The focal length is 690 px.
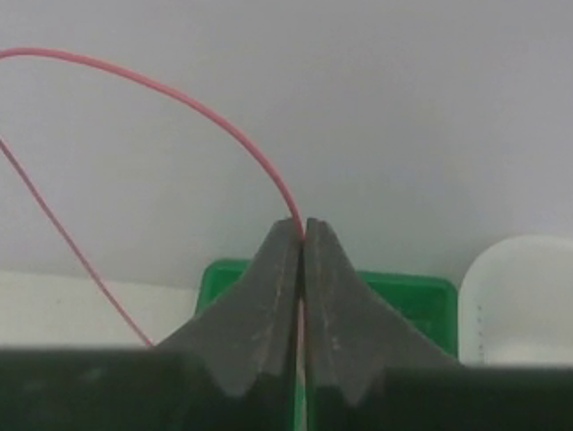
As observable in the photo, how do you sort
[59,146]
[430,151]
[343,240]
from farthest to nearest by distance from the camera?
[343,240], [59,146], [430,151]

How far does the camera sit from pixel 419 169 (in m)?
0.581

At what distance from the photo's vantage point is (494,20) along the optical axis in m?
0.462

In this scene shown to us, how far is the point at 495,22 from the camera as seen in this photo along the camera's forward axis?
0.463 meters

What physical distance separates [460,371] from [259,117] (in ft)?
1.754

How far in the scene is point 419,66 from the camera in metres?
0.499

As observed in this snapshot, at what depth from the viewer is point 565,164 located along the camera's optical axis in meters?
0.555

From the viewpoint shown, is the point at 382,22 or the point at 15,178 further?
the point at 15,178

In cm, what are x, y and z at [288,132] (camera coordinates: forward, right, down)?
(56.7, 0.2, -7.0)

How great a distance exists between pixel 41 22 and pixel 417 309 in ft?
1.454

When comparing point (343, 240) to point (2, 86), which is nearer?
point (2, 86)

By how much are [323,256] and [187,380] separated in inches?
3.36

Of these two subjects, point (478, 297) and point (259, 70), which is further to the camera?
point (478, 297)

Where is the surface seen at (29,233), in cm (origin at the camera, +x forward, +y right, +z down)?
(72.4, -26.7, 1.7)

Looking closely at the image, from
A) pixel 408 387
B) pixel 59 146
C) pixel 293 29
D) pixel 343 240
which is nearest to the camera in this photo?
pixel 408 387

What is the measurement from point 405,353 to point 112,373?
0.174ft

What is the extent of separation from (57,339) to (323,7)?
17.73 inches

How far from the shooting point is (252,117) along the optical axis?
1.837 ft

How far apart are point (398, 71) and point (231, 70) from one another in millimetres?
127

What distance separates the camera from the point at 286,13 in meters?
0.478

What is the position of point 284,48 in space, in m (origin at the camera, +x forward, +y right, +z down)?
(0.503, -0.001, -0.125)

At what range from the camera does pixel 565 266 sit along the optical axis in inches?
24.90

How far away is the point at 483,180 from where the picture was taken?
581 mm
